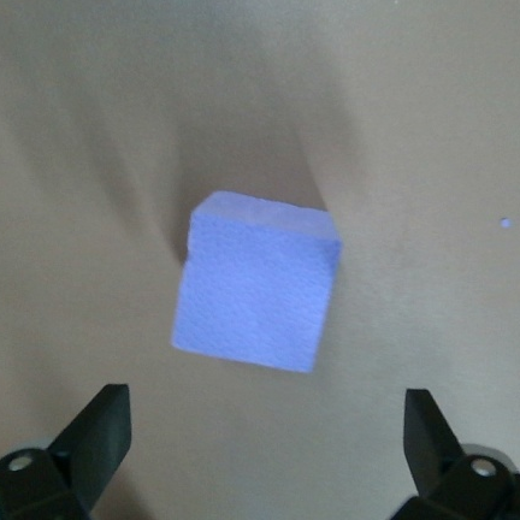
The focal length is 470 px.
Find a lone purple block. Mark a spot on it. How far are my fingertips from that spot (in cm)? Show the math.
Where the fingertips would meet: pixel (268, 412), depth ≈ 16.4 cm
Lone purple block: pixel (256, 284), depth ≈ 18.5 cm
Forward = object depth - fingertip depth = 18.5 - 16.4 = 2.1 cm
Right of the fingertips ≈ -0.6 cm
Down from the fingertips ≈ -4.3 cm
Straight-line distance = √(forward² + right² + down²) = √(2.1² + (-0.6)² + (-4.3)²) = 4.8 cm
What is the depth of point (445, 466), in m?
0.114
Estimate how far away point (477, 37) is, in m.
0.218
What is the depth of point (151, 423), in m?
0.269
